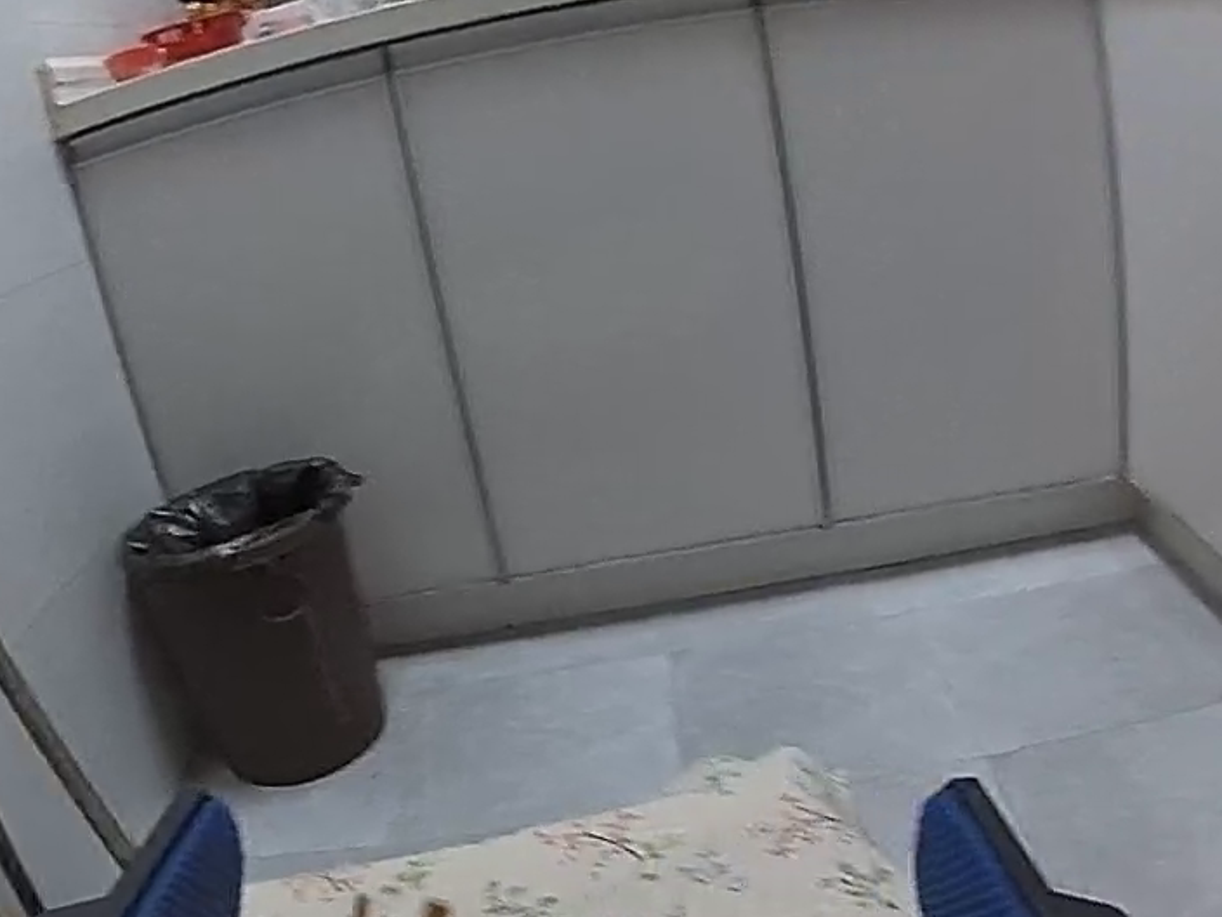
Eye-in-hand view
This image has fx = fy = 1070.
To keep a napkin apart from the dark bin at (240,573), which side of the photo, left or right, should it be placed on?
Right.
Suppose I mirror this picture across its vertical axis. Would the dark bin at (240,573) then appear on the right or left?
Right.
